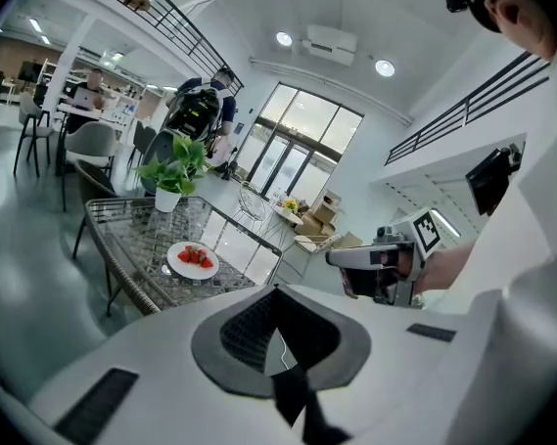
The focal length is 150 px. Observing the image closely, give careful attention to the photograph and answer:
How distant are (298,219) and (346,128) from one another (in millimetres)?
4303

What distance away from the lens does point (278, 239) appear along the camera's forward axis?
2.738 m

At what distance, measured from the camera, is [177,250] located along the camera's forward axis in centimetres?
37.2

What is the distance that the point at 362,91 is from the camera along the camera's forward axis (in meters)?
3.074

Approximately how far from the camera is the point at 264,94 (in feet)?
13.974

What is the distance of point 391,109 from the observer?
10.003 feet

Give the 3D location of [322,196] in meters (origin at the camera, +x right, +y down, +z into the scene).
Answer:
(1.317, -0.782, 4.282)

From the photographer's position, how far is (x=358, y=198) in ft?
13.403

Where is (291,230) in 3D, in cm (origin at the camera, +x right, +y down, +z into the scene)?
(33.0, 20.4, 381.8)

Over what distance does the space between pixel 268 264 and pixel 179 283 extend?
1.210 ft

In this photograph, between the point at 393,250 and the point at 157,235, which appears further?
the point at 157,235

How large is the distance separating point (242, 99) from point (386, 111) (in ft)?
16.367

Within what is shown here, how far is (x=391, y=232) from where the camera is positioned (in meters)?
0.235

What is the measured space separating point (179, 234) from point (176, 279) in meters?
0.204

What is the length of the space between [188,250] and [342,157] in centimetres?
475.1

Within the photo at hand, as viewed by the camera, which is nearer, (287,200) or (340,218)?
(287,200)

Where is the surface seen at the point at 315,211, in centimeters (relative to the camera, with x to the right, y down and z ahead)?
(98.1, -28.0, 383.4)

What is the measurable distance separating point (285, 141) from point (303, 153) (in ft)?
2.541

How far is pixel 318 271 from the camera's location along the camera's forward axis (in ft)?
7.675

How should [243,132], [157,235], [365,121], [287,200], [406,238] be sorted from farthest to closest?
1. [243,132]
2. [365,121]
3. [287,200]
4. [157,235]
5. [406,238]

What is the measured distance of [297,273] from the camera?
1.974 m

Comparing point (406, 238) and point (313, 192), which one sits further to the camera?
point (313, 192)

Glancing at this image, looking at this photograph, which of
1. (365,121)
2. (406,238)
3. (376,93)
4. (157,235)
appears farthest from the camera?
(365,121)
